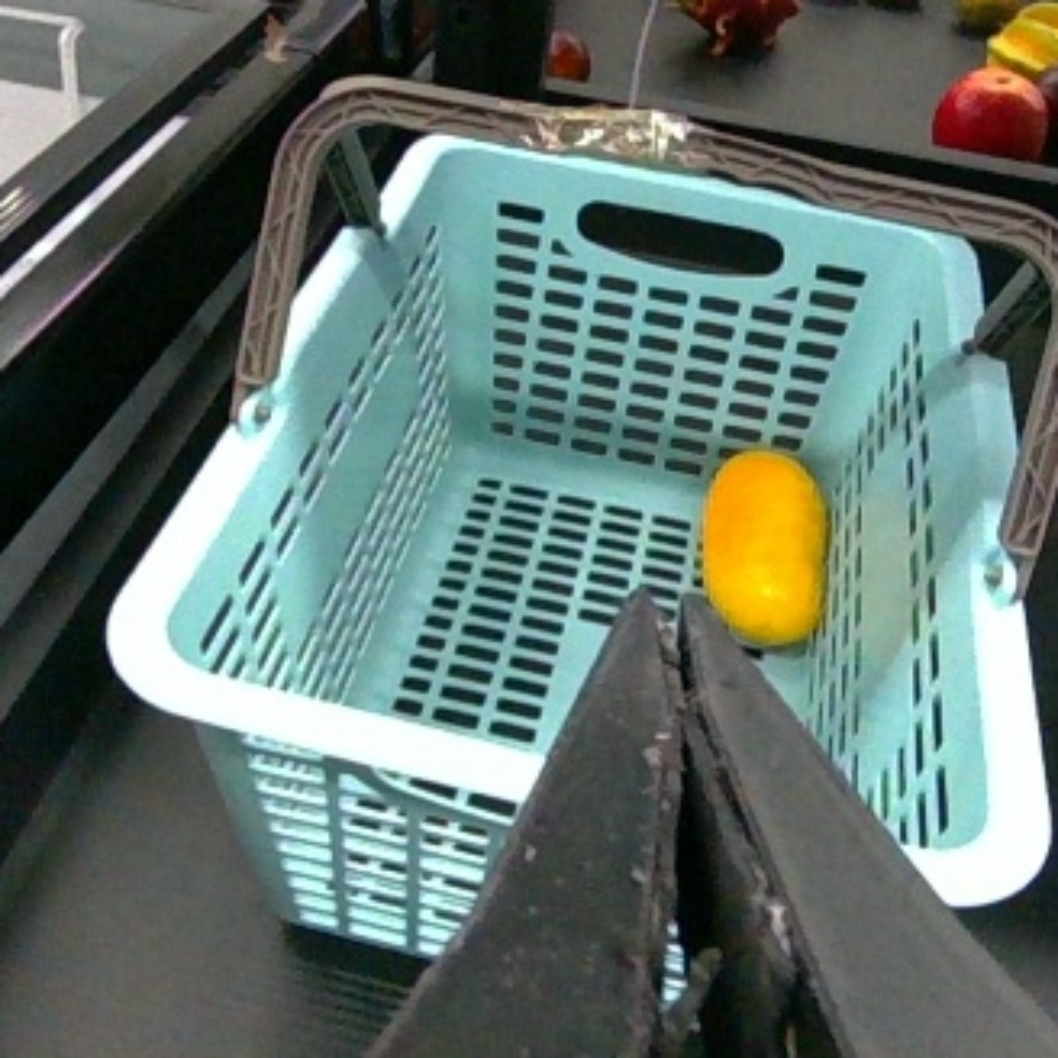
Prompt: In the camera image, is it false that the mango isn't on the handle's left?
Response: yes

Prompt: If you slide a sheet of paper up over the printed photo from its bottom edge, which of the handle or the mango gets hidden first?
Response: the mango

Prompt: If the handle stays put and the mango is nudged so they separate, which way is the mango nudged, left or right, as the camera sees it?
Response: left

